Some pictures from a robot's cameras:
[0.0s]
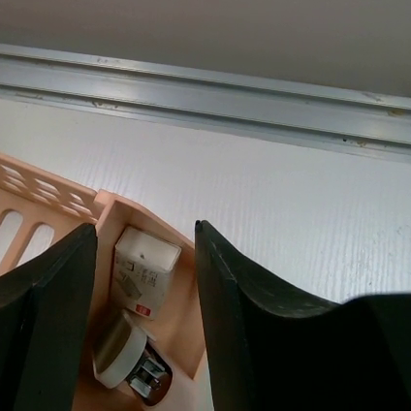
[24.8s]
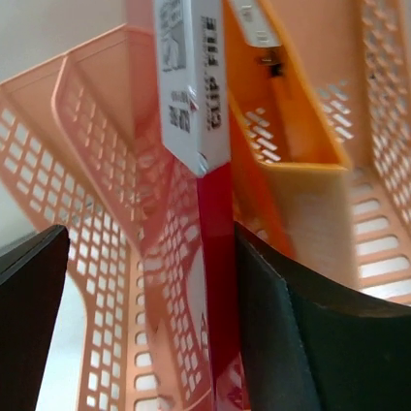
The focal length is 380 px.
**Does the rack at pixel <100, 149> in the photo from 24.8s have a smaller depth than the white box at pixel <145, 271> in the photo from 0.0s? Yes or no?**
no

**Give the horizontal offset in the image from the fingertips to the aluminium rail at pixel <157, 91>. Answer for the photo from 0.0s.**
5 mm to the right

